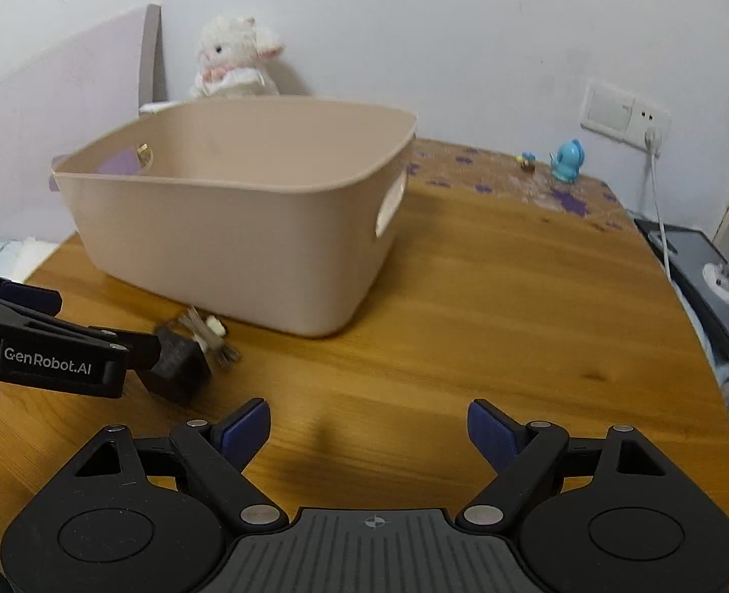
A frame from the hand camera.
<question>Let me check the distance from the point at 278,488 to the point at 559,438. Report lengths in inches.</question>
<answer>I get 6.1 inches.</answer>
<question>The point at 507,157 is less than 10 inches from camera, true?</question>
<answer>No</answer>
<question>The point at 278,488 or the point at 219,155, farther from camera?</question>
<answer>The more distant is the point at 219,155.</answer>
<question>Find the distance between the point at 559,438 and the camera. Report lengths in inches.</question>
<answer>Looks like 3.2 inches.</answer>
<question>Given the point at 628,101 and the point at 117,145, return the one closer to the camera.</question>
<answer>The nearer one is the point at 117,145.</answer>
<question>how far the point at 118,243 from the point at 219,155
Report lengths in inches.</question>
<answer>About 7.8 inches, straight-line.</answer>
